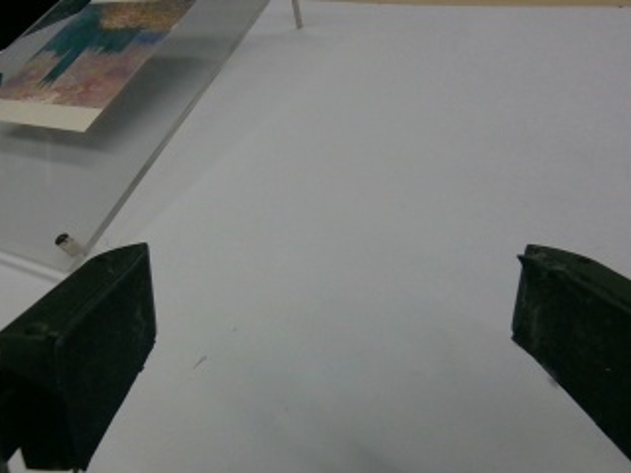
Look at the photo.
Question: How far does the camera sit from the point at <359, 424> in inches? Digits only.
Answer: 5.8

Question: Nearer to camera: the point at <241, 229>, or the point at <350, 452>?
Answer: point at <350, 452>

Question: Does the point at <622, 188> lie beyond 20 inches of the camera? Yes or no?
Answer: No.

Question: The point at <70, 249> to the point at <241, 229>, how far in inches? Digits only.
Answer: 3.9

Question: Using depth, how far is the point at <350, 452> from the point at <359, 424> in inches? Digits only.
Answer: 0.4

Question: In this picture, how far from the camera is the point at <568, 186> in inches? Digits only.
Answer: 8.5

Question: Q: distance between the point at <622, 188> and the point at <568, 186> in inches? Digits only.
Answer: 0.9

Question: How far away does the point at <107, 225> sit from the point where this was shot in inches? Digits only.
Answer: 9.5

